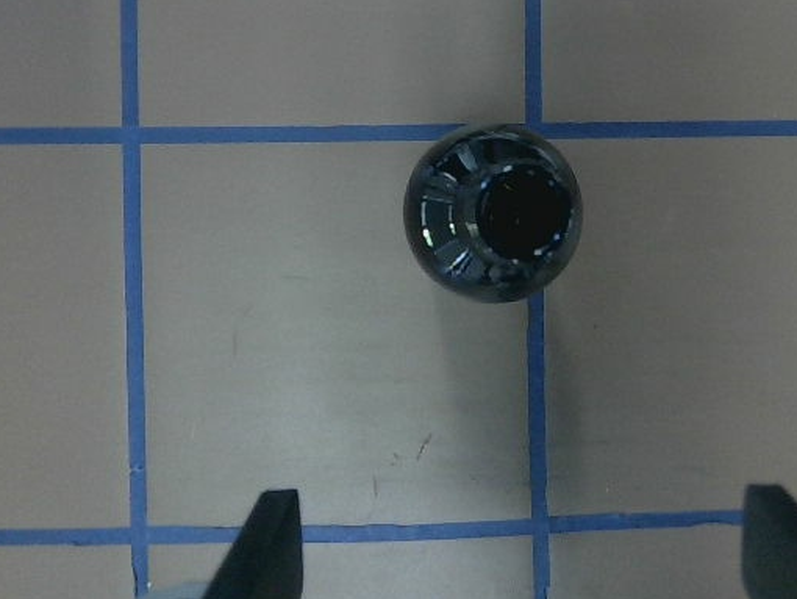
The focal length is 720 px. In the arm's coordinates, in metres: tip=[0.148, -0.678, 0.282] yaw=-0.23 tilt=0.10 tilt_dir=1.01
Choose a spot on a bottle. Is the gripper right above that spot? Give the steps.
Bottle: at (493, 199)
Spot straight below the gripper: (466, 334)
Gap right in the image ≈ -0.003 m
Gap up in the image ≈ 0.069 m
Image right, in the arm's axes = (cos(yaw), sin(yaw)) = (cos(-0.23), sin(-0.23)) = (0.974, -0.228)
Image up, in the arm's axes = (-sin(yaw), cos(yaw)) = (0.228, 0.974)
Move = gap right * image right + gap up * image up = -0.003 * (0.974, -0.228) + 0.069 * (0.228, 0.974) = (0.013, 0.068) m
Goal = tip + move = (0.148, -0.678) + (0.013, 0.068) = (0.161, -0.610) m
Length of the move = sqrt(0.013^2 + 0.068^2) = 0.069 m
Lined up (within 0.02 m)? 0.069 >= 0.02, so no
